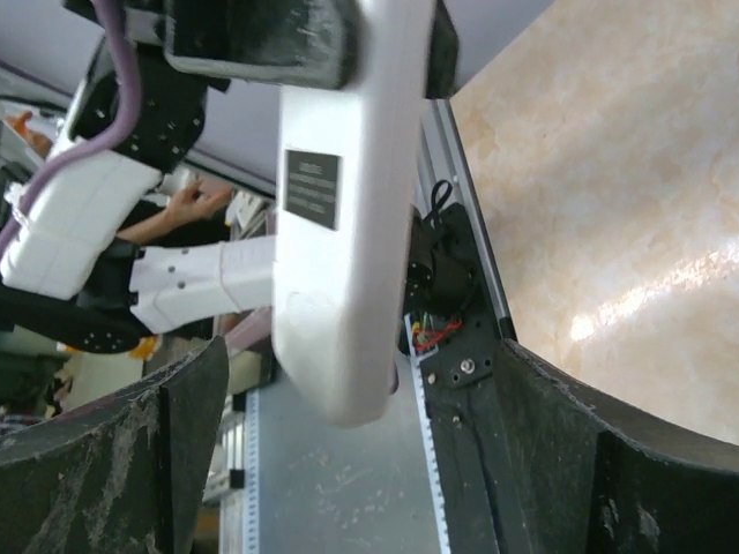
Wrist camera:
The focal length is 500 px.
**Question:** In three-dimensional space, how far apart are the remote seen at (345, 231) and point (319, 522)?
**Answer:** 577 mm

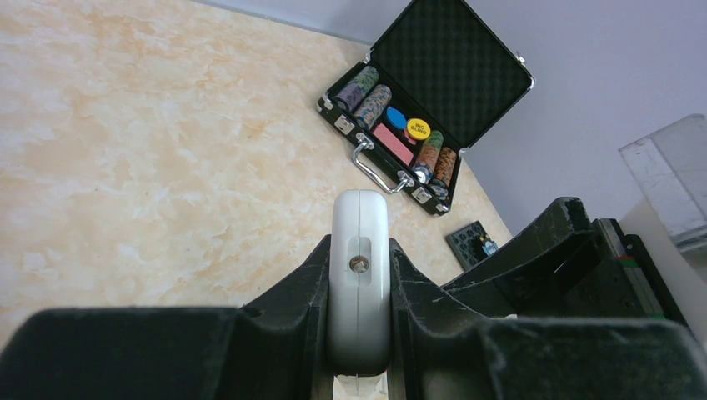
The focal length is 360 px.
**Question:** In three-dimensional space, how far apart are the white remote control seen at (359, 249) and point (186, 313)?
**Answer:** 67 mm

